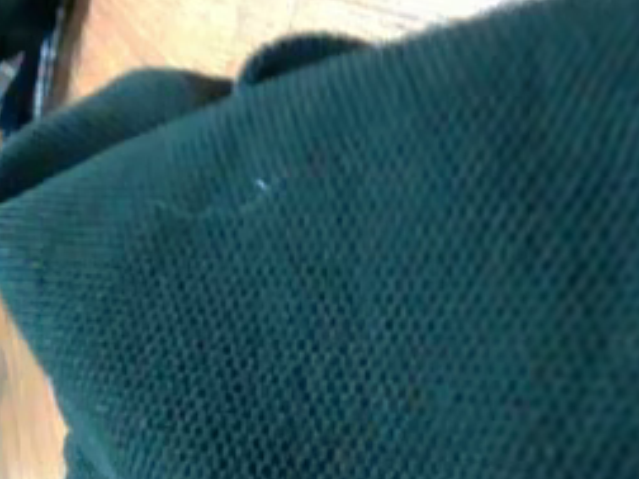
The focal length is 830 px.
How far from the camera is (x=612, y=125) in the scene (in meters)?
0.069

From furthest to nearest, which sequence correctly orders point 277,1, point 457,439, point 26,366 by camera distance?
1. point 26,366
2. point 277,1
3. point 457,439

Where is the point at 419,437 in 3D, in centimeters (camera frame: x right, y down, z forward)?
(0.8, 1.6, 6.5)

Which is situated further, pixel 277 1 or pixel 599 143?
pixel 277 1

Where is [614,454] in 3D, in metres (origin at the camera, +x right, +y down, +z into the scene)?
(0.021, 0.016, 0.063)

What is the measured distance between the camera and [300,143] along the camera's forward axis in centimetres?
7.6

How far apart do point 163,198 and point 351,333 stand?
0.073ft

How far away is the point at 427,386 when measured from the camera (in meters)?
0.066

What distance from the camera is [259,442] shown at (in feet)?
0.217

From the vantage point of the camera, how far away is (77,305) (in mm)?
74

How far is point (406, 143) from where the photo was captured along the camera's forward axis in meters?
0.072

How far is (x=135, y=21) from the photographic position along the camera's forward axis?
0.343m

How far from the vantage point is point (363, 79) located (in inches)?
3.03

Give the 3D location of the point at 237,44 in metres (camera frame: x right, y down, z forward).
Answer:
(-0.025, -0.056, 0.241)

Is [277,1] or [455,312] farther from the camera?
[277,1]

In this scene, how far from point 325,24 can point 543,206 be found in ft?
0.446

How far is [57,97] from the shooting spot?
487mm

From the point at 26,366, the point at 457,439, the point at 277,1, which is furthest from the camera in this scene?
the point at 26,366

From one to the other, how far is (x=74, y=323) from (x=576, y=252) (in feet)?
0.142

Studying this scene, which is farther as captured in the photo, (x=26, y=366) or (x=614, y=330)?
(x=26, y=366)

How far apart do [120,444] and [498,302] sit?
3.4 centimetres

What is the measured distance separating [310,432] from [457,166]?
0.98 inches

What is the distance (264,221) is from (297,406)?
17 mm
